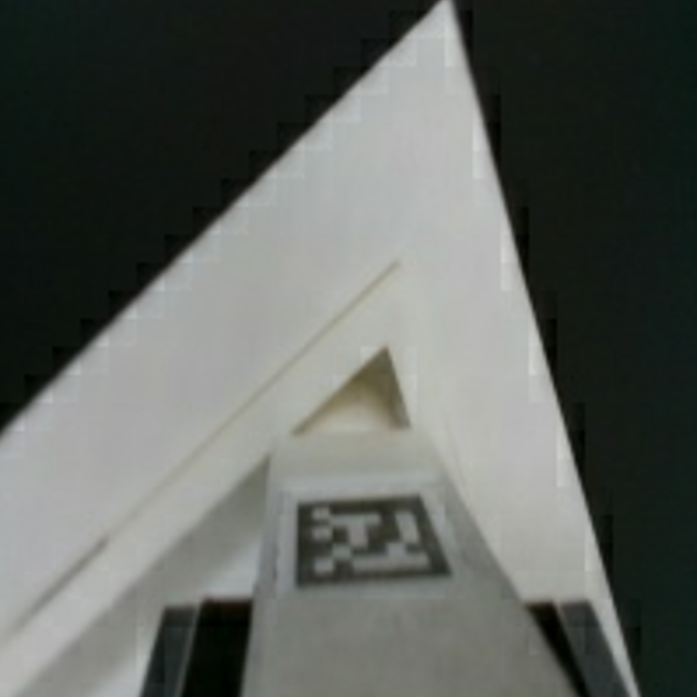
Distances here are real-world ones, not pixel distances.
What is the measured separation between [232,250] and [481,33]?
6.5 cm

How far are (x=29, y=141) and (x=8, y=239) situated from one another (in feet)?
0.047

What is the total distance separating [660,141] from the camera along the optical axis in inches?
5.15

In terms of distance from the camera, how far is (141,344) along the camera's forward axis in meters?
0.105

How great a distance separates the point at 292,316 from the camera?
10.5 centimetres

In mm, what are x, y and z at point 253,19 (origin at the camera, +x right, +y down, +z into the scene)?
(-22, -42, 125)

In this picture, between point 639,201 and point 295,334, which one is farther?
point 639,201

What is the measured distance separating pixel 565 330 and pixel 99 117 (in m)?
0.114

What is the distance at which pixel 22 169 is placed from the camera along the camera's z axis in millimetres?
129

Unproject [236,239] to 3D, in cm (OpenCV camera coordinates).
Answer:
(-2.1, -1.1, 10.3)

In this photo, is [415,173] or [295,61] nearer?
[415,173]

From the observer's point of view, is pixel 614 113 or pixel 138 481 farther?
pixel 614 113

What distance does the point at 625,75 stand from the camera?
12.9 cm

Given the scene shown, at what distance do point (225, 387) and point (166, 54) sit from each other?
5.0 centimetres

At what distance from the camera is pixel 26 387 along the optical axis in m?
0.134

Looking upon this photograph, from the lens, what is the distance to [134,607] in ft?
0.387

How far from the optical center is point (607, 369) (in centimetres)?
13.7

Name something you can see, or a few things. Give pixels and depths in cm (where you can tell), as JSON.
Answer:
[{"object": "white tabletop", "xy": [327, 271], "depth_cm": 10.4}, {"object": "white leg", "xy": [369, 604]}]
